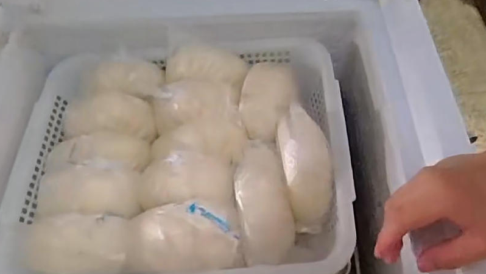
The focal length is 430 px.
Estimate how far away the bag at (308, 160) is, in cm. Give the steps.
Edges: (292, 103), (320, 231)
Physical size ≈ 16.5 cm
Apparent size = √((320 − 292)² + (231 − 103)²) = 131 px
Depth = focal length × physical size ÷ apparent size = 430 × 16.5 ÷ 131 = 54.2 cm
